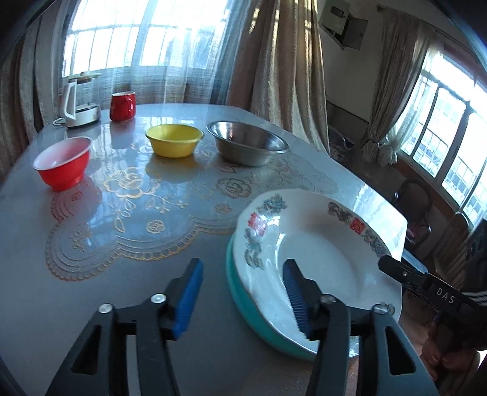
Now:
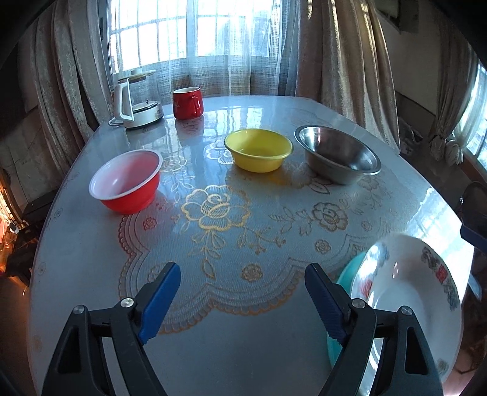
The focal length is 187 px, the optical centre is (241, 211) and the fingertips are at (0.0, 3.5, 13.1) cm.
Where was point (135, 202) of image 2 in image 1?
[66, 176]
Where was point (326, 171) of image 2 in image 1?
[234, 155]
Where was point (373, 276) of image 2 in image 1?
[267, 220]
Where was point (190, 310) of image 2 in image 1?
[100, 258]
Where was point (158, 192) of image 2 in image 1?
[86, 173]
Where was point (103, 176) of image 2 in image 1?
[44, 158]
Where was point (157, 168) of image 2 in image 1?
[88, 147]
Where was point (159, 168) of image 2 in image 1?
[89, 148]
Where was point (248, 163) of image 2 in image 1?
[162, 148]
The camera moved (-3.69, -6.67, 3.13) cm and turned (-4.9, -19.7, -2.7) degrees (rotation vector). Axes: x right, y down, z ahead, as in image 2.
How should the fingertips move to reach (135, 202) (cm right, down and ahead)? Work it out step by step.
Same point in image 1: (66, 176)
Lens distortion: too large to triangulate
Estimated depth ≈ 21.1 cm
Right of the camera ≈ -13.6 cm
Down from the camera ≈ -1.2 cm
From the fingertips = (right, down, depth) - fingertips = (-13.6, -1.2, 21.1) - (0.0, 3.5, 13.1) = (-13.6, -4.7, 8.0) cm
Is that point where the fingertips would close? no
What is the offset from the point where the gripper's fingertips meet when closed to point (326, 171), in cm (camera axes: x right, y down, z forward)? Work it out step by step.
Same point in image 1: (234, 155)
Lens distortion: small
With the camera's turn undone = (234, 155) rotated by (4.9, 19.7, 2.7) degrees = (304, 135)
Shift in y = 135 - 171 = -36 px
Pixels from centre = 135 - 211 = -76 px
Depth = (focal length * move down - pixels from centre * move ahead) / shift = (187 * (-6.67) - (-76) * 3.13) / (-36) = (-1247.29 - (-237.88)) / (-36) = -1009.41 / (-36) = 28.0 cm
Right of the camera ≈ 14.0 cm
Down from the camera ≈ -6.7 cm
From the fingertips = (right, down, depth) - fingertips = (14.0, -6.7, 28.0) - (0.0, 3.5, 13.1) = (14.0, -10.2, 14.9) cm
Is that point where the fingertips would close? no
